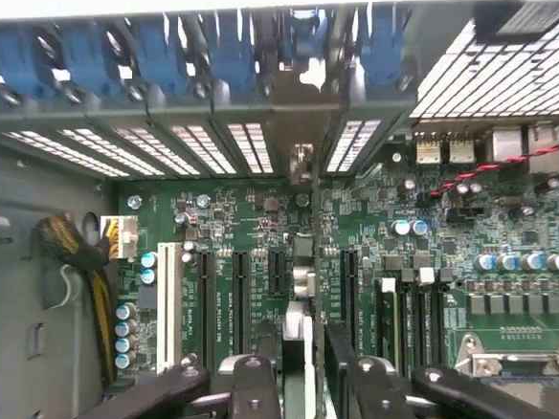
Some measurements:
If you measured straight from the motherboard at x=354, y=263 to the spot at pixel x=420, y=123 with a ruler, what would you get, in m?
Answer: I get 0.081 metres.
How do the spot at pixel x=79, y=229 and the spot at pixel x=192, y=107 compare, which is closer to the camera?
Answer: That's the spot at pixel x=192, y=107.
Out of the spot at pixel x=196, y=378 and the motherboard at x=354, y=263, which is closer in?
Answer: The spot at pixel x=196, y=378 is closer to the camera.
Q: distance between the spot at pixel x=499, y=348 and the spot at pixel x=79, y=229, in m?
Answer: Roughly 0.239 metres.
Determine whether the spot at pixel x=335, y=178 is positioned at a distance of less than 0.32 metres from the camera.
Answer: yep
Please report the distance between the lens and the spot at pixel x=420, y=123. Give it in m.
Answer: It's about 0.192 metres away.
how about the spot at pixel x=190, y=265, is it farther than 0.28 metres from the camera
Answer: nope
